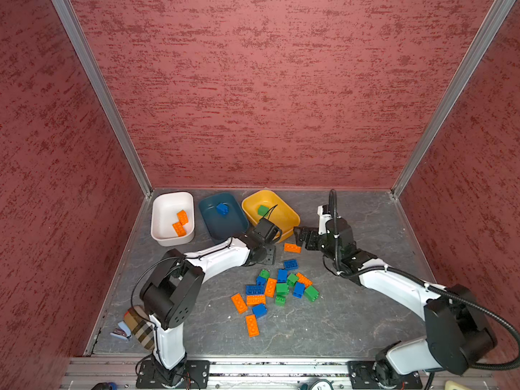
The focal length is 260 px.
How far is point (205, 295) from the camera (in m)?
0.92
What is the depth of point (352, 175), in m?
1.19
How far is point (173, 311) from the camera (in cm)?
48.4
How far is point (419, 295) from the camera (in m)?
0.49
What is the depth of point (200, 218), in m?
1.06
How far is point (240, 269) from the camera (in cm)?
98.2
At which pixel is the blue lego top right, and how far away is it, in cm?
(289, 264), 97.5 cm
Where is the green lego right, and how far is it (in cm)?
(311, 292), 89.9 cm
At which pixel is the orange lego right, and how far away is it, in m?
(307, 283), 0.935 m
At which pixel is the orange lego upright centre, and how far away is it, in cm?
(271, 282), 94.2 cm
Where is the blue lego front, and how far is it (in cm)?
(260, 310), 87.8 cm
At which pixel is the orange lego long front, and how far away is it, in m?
(251, 324), 0.845 m
